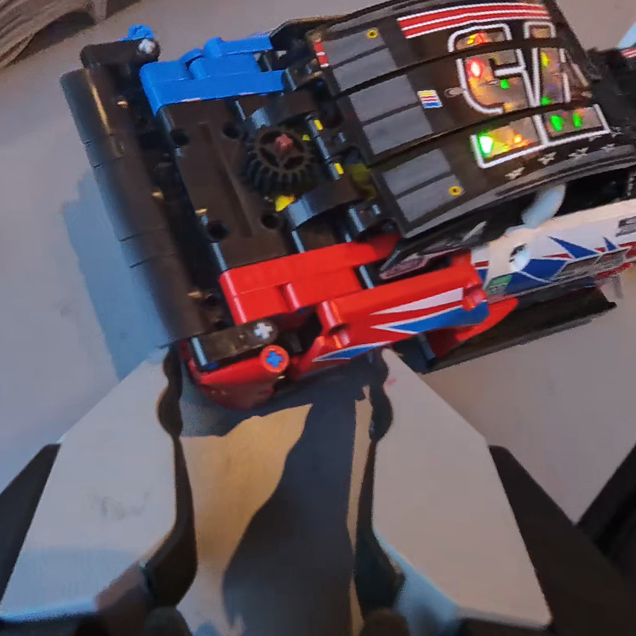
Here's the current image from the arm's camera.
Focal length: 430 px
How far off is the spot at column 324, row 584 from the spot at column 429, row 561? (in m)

About 0.088 meters, straight-line.

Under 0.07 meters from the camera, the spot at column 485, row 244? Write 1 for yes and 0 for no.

0

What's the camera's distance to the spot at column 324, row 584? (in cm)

13.3 centimeters, roughly.

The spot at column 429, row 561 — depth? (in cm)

Its depth is about 6.4 centimeters.

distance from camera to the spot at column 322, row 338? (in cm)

It's about 12.2 centimeters away.

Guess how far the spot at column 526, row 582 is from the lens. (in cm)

Estimated at 6.2 centimeters.

